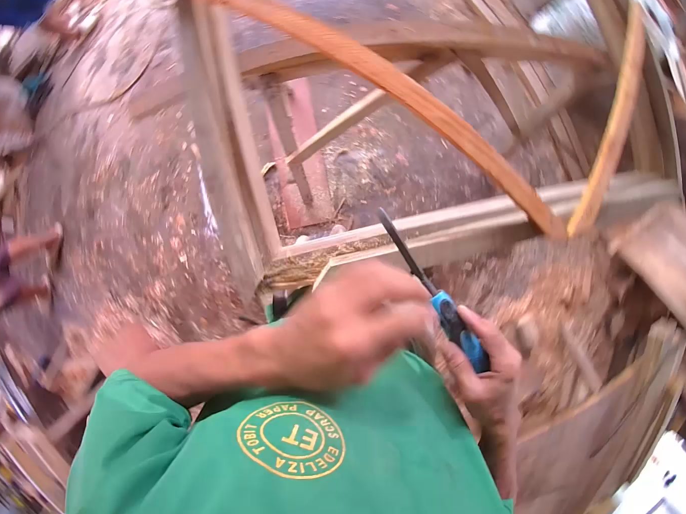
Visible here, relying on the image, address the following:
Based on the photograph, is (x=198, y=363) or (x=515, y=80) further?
(x=515, y=80)

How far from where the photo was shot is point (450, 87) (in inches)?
48.92

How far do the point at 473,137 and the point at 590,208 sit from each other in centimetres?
23.1

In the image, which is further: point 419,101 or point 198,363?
point 419,101

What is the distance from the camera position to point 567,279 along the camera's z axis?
4.687 ft

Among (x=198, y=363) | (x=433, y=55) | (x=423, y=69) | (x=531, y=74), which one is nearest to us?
(x=198, y=363)

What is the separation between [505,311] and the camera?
1447 millimetres

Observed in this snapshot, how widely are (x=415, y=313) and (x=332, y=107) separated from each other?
1.238 meters

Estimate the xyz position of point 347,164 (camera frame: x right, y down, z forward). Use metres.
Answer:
(0.019, -0.401, 1.299)

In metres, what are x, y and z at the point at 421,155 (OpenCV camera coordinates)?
(0.343, -0.448, 1.273)

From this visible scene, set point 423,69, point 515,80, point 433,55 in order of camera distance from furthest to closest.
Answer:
point 515,80 > point 423,69 > point 433,55

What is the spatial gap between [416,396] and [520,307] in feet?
4.673

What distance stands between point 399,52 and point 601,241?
5.593ft

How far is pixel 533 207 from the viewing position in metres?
0.348

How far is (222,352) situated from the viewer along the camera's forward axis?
0.265 metres

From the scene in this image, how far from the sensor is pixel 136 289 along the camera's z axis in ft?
4.440

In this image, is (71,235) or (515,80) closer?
(515,80)

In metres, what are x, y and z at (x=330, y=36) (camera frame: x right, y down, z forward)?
(-0.014, -0.264, 0.299)

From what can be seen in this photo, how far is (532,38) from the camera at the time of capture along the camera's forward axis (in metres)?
0.433

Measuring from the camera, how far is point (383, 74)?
1.035 feet

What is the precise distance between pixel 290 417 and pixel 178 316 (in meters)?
1.450

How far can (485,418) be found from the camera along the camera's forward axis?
0.292 meters

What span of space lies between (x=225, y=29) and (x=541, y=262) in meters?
1.679
